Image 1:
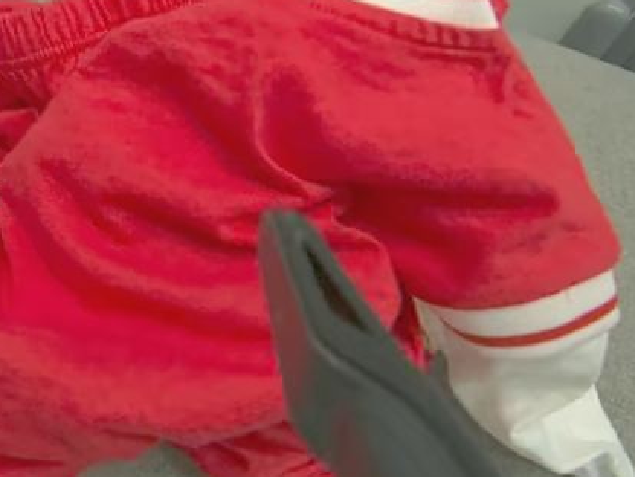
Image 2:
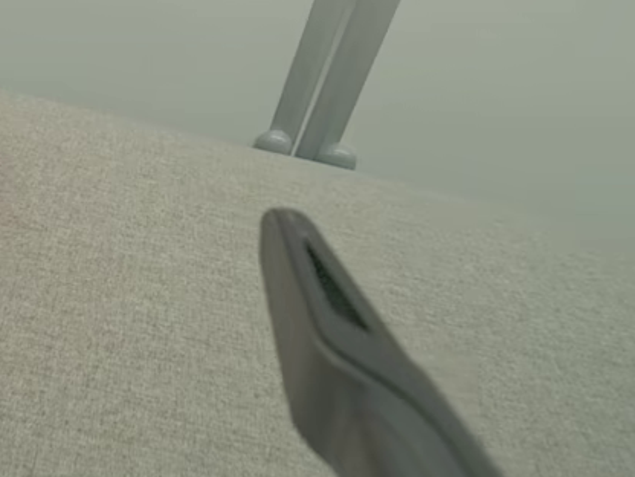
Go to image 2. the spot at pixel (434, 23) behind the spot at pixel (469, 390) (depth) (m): 0.445
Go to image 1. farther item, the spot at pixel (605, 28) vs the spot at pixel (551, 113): spot at pixel (605, 28)
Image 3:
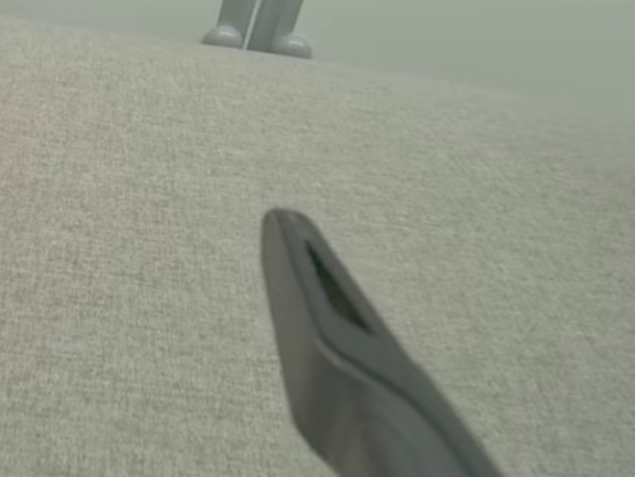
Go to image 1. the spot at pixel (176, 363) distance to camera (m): 0.185
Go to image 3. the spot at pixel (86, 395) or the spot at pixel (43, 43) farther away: spot at pixel (43, 43)
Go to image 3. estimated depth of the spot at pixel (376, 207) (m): 0.299
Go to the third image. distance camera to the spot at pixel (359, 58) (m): 0.778
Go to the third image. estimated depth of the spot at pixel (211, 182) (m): 0.277
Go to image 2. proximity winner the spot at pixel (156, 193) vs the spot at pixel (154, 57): spot at pixel (156, 193)
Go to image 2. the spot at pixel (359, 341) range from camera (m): 0.088
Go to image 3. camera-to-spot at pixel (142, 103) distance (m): 0.311
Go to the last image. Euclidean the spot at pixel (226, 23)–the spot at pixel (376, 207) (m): 0.473
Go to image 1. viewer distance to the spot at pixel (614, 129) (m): 0.419
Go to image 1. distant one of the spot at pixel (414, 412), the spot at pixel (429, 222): spot at pixel (429, 222)
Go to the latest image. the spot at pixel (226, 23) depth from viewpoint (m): 0.717
